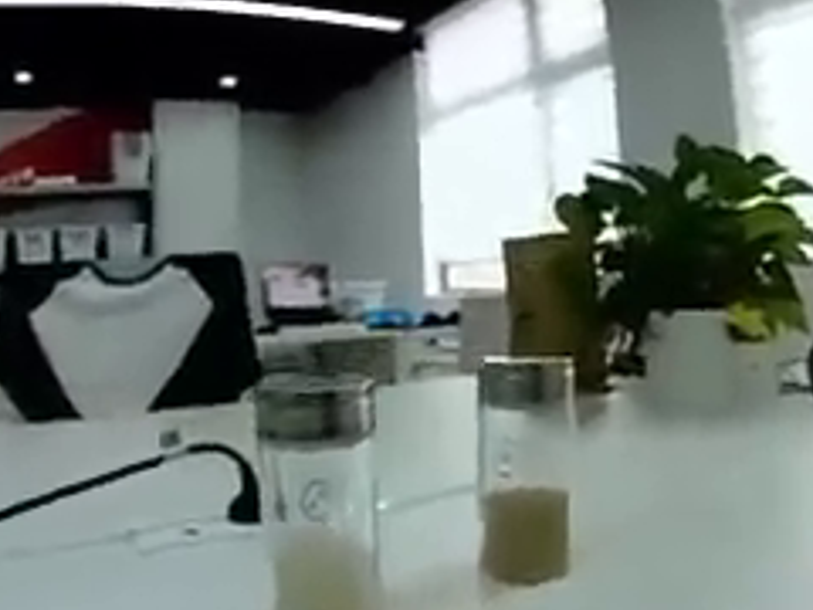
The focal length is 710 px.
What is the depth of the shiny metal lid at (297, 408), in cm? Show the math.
Real span ≈ 5.1 cm
Edge pixels: (255, 408), (374, 408)
Span in pixels = 374 - 255 = 119 px
Depth = focal length × real span / span in pixels = 710 × 5.1 / 119 = 30.4 cm
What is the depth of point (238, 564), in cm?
42.0
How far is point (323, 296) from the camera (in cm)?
348.8
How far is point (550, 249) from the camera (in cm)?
106.9
